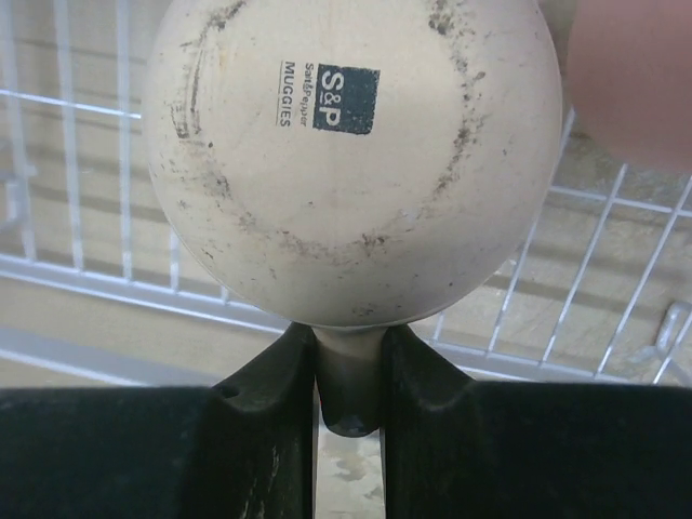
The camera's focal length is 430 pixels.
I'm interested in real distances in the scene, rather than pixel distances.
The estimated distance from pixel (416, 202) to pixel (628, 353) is 0.220 meters.
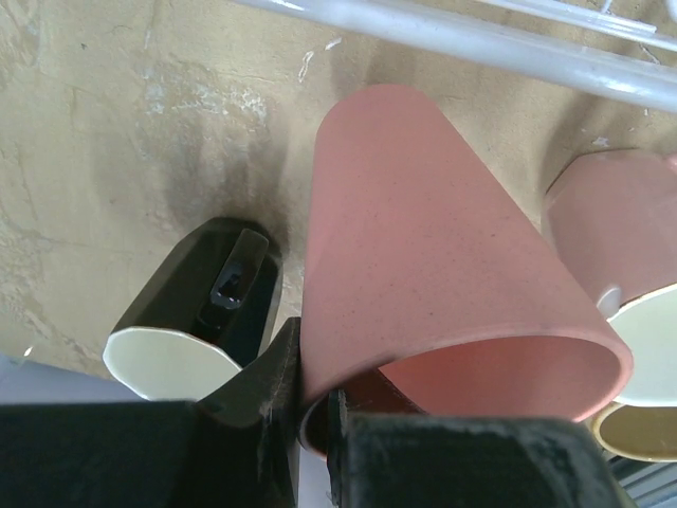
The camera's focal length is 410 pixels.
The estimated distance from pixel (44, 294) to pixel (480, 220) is 0.427 meters.
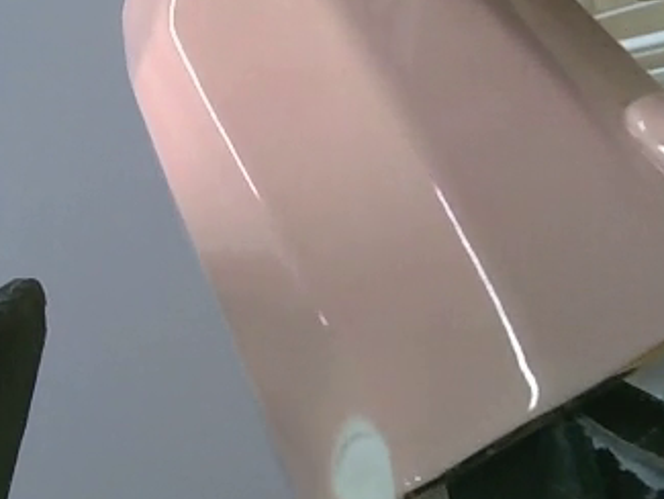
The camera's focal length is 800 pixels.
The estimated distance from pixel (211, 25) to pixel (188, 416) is 0.641 meters.
